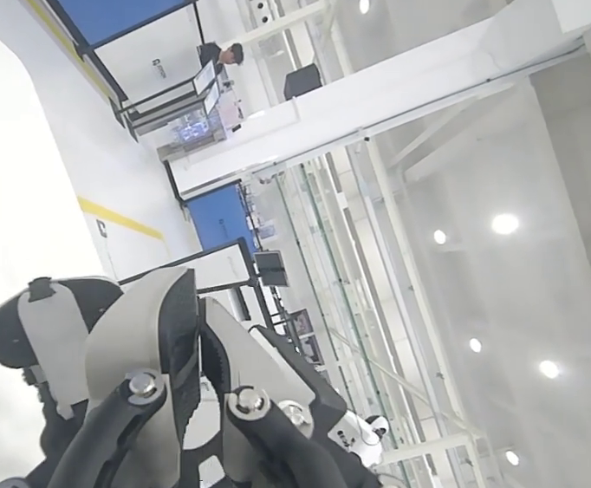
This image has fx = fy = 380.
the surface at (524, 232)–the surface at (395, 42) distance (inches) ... 76
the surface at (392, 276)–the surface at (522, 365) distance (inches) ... 54
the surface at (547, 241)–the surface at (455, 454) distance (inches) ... 107
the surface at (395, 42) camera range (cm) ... 392
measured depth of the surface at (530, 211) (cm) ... 351
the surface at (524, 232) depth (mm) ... 3584
